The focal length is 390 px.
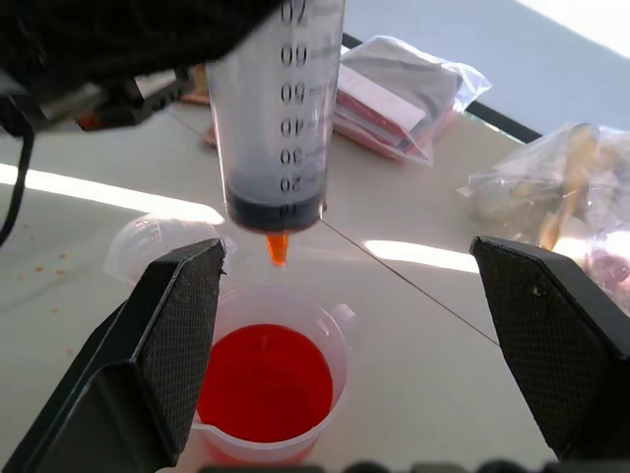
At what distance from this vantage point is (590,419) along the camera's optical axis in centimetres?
6.1

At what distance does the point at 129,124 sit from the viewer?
0.131m

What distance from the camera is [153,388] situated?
0.061 meters

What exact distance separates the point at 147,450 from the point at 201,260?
3.8cm

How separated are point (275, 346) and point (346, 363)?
0.169 ft

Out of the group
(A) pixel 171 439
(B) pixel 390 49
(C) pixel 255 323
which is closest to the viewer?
(A) pixel 171 439

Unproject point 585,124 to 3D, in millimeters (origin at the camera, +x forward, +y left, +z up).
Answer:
(532, -384, 158)

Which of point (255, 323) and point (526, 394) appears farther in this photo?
point (255, 323)

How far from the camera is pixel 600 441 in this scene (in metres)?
0.060

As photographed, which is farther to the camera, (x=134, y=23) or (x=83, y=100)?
(x=83, y=100)

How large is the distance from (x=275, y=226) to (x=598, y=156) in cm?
50.2

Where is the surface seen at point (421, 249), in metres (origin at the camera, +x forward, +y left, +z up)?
(0.442, -0.128, -0.014)

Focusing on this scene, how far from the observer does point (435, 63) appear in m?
0.629

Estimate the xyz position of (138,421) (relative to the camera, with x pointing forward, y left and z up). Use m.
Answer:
(0.062, 0.028, -0.030)

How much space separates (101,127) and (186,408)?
0.102 meters

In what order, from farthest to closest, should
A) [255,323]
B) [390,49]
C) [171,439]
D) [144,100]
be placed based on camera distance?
[390,49]
[255,323]
[144,100]
[171,439]

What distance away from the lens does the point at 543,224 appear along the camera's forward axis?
0.431 metres

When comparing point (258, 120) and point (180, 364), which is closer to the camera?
point (180, 364)

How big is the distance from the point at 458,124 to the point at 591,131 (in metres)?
0.193

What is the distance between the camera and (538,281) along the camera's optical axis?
7.3cm

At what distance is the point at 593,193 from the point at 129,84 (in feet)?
1.602

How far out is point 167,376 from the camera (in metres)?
0.066

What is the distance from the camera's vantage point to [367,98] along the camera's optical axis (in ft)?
1.782
